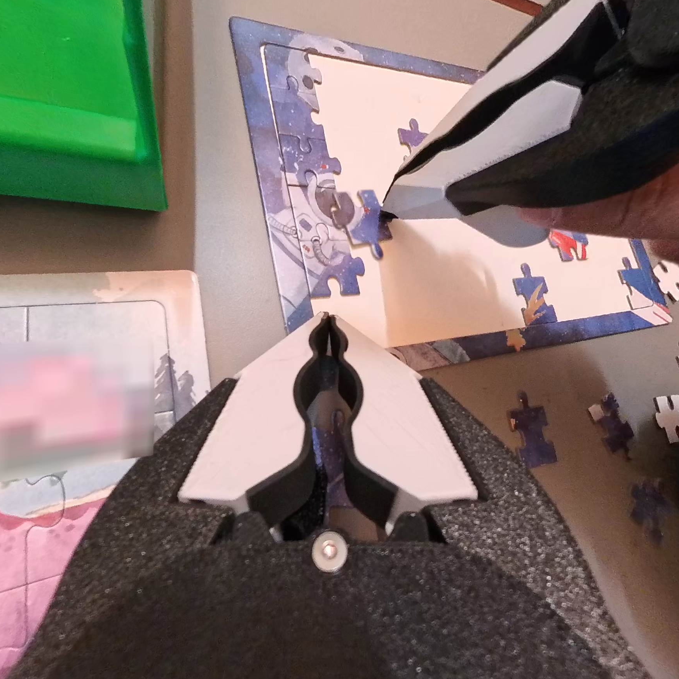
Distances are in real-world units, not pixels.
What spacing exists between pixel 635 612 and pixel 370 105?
33.2 centimetres

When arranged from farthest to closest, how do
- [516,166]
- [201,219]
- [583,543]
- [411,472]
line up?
[583,543] > [201,219] > [516,166] > [411,472]

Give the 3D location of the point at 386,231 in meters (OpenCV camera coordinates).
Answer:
(0.027, -0.062, 0.182)

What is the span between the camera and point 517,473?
0.068 m

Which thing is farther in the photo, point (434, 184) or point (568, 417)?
point (568, 417)

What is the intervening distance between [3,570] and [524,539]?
0.489 feet

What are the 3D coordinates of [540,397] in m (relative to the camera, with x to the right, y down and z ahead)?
(0.121, 0.035, 0.189)

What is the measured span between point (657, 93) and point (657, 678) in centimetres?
27.2

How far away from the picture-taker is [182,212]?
146 mm

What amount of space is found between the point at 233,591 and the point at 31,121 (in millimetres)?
127

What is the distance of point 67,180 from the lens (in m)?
0.103

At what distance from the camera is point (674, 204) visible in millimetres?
84

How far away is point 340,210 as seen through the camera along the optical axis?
0.175m

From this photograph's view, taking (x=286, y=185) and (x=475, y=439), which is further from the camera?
(x=286, y=185)

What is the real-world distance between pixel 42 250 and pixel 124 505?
119 mm

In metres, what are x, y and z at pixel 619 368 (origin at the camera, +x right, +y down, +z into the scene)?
(0.191, 0.020, 0.216)

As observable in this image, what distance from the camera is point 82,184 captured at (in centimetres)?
10.5

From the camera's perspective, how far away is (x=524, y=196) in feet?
0.307

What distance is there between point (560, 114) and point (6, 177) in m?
0.166

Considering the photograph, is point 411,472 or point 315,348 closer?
point 411,472

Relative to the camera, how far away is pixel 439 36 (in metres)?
0.244

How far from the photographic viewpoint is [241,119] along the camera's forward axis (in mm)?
169

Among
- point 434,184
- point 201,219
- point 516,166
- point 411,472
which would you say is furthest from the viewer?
point 201,219
